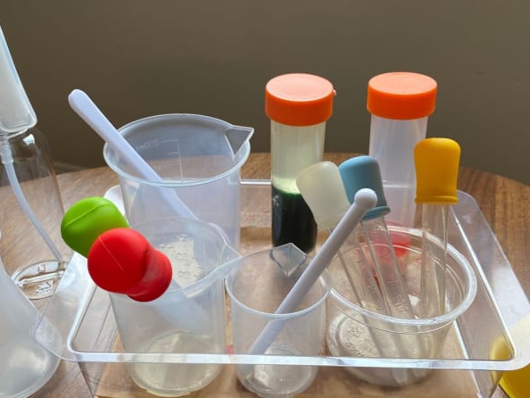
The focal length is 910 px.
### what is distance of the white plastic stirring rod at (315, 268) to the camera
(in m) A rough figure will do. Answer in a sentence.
The white plastic stirring rod at (315, 268) sits 0.42 m from the camera.

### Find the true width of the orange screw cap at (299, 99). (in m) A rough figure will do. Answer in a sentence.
The real width of the orange screw cap at (299, 99) is roughly 0.04 m.

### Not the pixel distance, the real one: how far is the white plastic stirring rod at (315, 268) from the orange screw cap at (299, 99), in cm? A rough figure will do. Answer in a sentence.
Measured in 3D, the distance from the white plastic stirring rod at (315, 268) to the orange screw cap at (299, 99) is 10 cm.

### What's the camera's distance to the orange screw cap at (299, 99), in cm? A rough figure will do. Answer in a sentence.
The range from the camera to the orange screw cap at (299, 99) is 48 cm.

